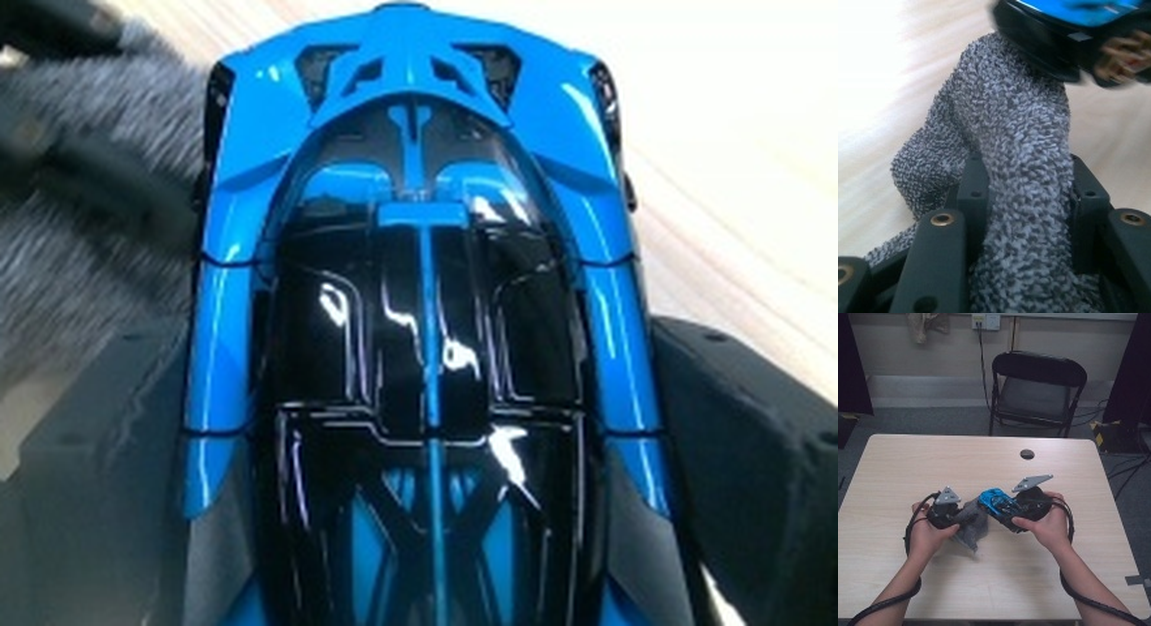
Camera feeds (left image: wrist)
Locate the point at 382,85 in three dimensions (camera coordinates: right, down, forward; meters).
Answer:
(-0.005, -0.031, 0.095)

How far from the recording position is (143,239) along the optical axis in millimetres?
159

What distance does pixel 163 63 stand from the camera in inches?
6.51

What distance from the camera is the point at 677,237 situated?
9.05 inches

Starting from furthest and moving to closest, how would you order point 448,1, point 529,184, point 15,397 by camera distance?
point 448,1 > point 15,397 > point 529,184

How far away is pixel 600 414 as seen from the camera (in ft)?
0.270

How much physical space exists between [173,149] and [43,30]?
46mm

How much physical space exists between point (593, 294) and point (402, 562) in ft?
0.129

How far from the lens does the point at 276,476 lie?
0.074 metres

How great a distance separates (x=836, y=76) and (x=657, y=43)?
0.061m

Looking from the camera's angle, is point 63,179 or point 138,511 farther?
point 63,179

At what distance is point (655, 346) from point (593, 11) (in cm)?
22.8

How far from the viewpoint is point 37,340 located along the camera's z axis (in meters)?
0.153

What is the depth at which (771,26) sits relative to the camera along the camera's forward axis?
0.275 m

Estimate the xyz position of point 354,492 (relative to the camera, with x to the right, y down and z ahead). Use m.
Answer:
(-0.007, 0.019, 0.073)

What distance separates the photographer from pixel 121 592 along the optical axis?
6.5cm

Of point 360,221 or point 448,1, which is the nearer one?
point 360,221

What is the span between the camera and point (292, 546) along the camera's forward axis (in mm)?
72

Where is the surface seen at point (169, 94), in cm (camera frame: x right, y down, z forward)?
(-5.9, -5.1, 16.0)

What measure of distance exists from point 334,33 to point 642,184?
162 mm

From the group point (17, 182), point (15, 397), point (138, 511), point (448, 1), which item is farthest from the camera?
point (448, 1)

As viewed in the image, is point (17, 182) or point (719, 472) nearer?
point (719, 472)
